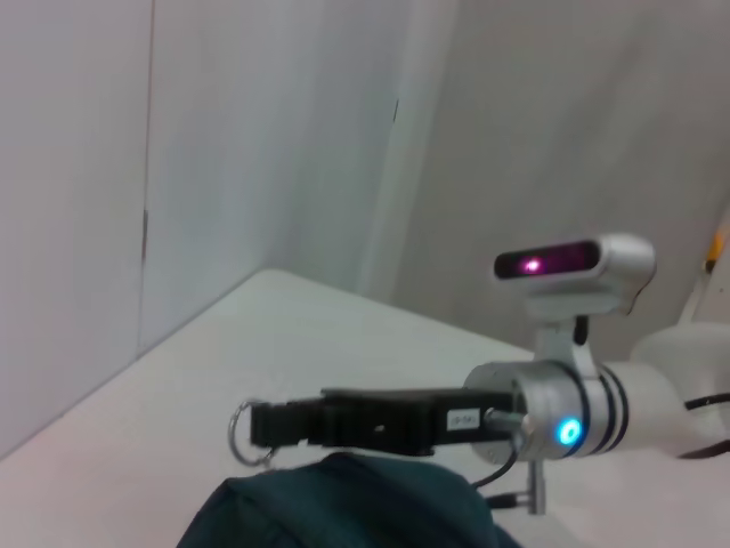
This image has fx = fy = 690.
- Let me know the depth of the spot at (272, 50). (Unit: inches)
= 28.1
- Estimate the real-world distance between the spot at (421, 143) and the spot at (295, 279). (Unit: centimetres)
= 66.5
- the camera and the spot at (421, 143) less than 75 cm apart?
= No.
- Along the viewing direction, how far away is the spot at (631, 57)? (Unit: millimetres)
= 1314
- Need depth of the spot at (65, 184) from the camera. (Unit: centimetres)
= 49.0
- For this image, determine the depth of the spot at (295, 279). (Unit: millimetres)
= 890
